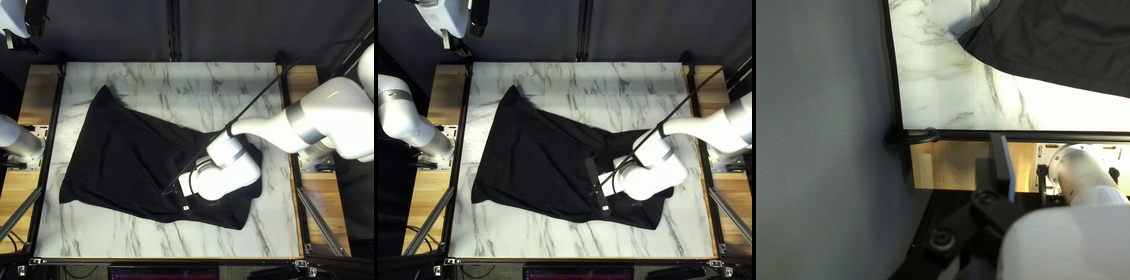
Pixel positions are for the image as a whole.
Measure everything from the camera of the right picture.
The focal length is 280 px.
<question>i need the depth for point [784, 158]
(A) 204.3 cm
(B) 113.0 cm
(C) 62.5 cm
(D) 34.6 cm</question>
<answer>D</answer>
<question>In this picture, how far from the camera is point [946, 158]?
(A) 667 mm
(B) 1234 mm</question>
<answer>A</answer>
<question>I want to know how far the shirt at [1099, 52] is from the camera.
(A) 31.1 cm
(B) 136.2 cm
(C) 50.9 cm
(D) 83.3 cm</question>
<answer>C</answer>
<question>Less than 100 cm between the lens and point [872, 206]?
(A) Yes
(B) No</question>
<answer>A</answer>
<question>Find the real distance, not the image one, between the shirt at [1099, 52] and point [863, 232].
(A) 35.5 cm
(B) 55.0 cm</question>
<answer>B</answer>
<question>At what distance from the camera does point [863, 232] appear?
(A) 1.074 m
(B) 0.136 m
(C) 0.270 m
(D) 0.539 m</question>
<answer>D</answer>
